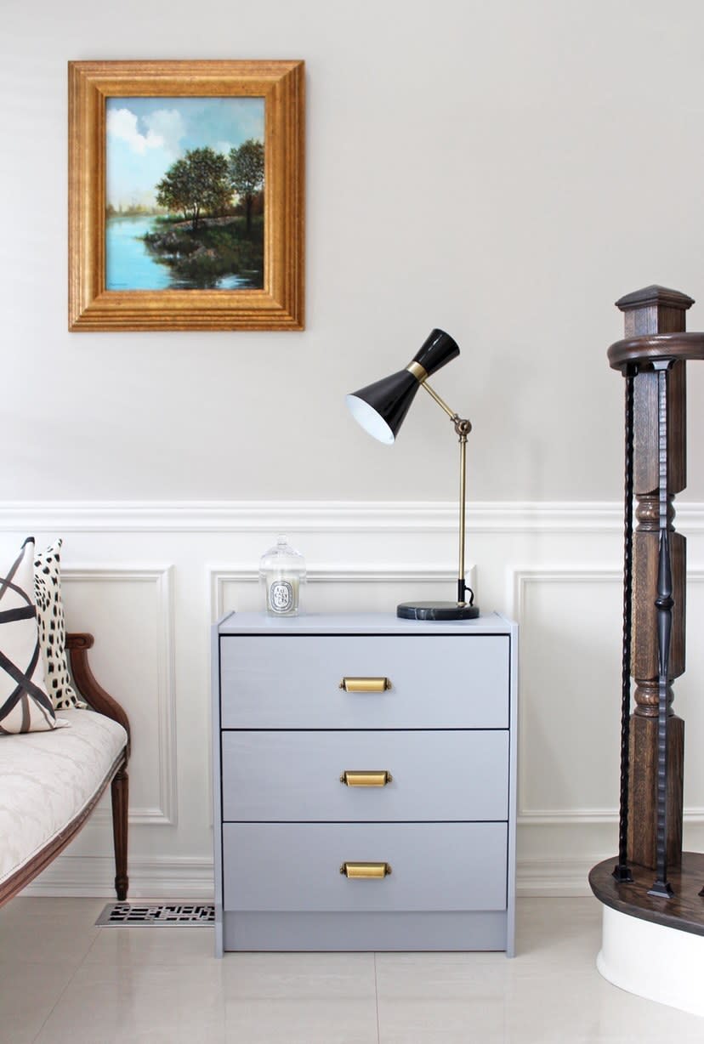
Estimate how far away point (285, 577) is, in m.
2.14
